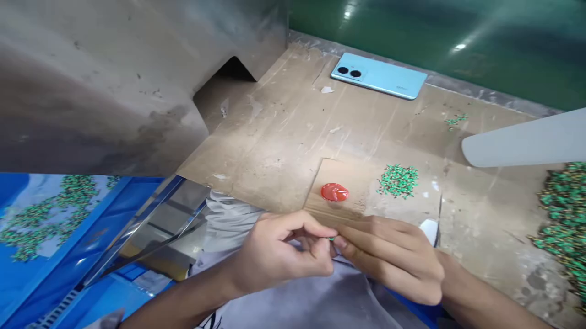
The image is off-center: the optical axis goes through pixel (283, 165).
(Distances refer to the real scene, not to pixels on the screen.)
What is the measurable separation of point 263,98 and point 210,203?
322mm

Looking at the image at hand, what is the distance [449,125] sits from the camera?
253mm

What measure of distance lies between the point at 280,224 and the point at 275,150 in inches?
6.21

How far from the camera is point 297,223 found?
0.452 feet

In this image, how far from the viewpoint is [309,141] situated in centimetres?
25.0

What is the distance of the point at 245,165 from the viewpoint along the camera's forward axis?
243mm

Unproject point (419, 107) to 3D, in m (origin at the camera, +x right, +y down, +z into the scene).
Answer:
(0.247, -0.140, 0.260)

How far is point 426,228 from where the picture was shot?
22.2cm

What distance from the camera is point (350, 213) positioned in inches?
8.91

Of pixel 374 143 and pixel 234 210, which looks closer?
pixel 374 143

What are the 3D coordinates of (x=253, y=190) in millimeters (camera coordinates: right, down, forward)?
(-49, 55, 234)

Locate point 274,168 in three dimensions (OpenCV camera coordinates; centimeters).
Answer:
(-1.6, 0.7, 24.1)

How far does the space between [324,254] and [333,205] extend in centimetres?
11.0

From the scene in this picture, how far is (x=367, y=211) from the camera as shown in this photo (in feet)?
0.746

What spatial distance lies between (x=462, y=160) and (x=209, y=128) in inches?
17.47

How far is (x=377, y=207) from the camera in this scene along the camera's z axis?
22.9 cm

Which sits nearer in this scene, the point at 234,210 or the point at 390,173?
the point at 390,173

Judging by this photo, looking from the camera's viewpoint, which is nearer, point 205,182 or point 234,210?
point 205,182

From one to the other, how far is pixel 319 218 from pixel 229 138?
0.230m

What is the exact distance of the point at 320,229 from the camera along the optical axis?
13.8cm

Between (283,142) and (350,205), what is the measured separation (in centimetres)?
17.6
